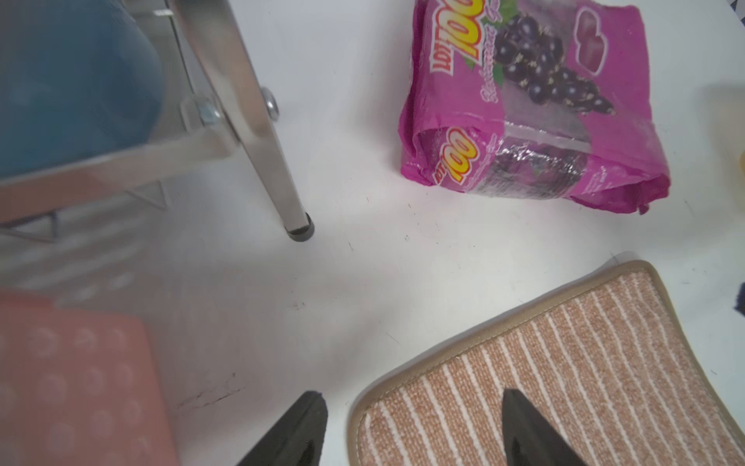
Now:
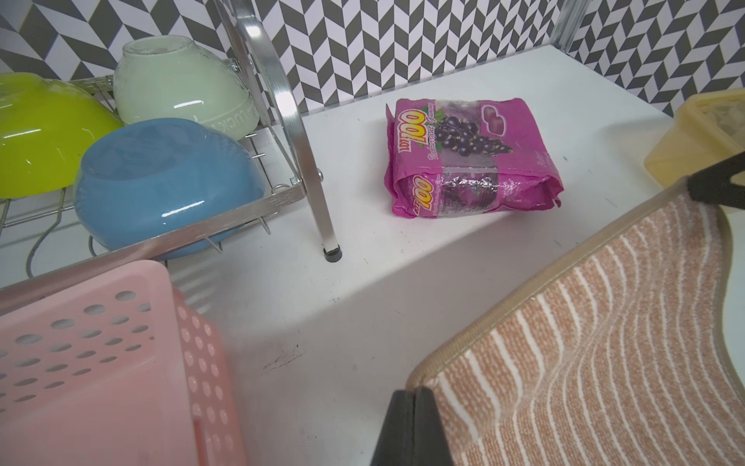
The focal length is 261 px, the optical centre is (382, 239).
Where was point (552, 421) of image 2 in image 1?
out of view
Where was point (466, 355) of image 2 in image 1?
moved
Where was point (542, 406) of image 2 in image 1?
out of view
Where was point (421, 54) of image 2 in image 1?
out of view
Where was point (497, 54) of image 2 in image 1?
out of view
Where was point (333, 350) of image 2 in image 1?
[287, 384]
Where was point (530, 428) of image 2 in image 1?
out of view
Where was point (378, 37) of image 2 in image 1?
out of view
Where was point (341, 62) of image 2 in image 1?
out of view
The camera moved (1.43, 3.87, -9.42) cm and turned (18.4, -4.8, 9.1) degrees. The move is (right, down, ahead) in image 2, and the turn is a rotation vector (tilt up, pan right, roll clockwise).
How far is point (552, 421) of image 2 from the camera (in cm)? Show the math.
Match in image 1: out of view, so can't triangulate
Estimated depth ≈ 15.4 cm
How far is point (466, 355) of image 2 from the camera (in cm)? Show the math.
Match in image 1: it moved, so can't triangulate
Estimated depth ≈ 10.4 cm
